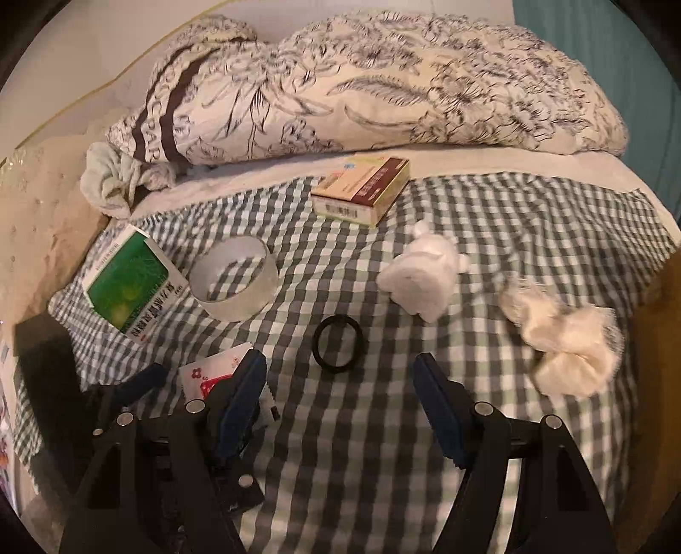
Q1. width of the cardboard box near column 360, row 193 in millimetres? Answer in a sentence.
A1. The physical width of the cardboard box near column 360, row 193 comes out to 79mm.

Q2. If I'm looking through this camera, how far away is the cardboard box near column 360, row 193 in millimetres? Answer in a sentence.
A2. From the lens, the cardboard box near column 360, row 193 is about 238mm away.

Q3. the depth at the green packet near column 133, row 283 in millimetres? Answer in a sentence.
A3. The distance between the camera and the green packet near column 133, row 283 comes out to 187mm.

